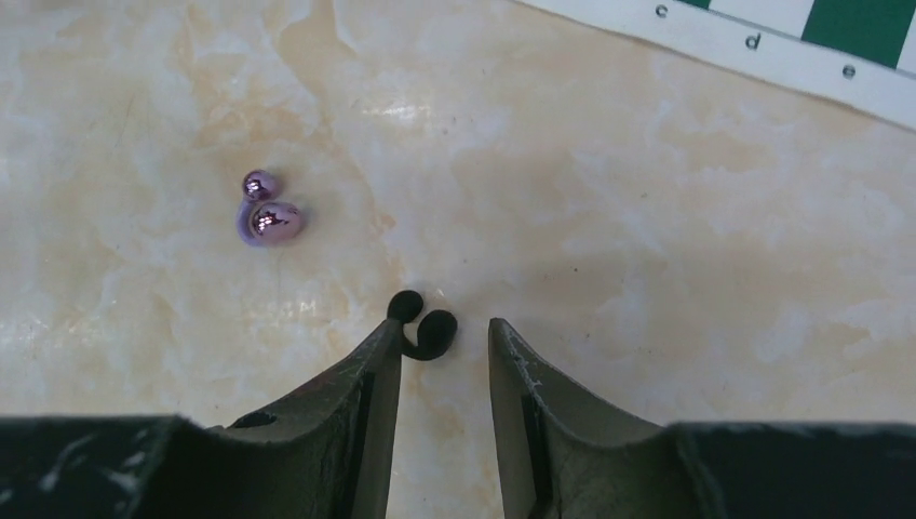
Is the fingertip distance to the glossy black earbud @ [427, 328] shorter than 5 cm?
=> yes
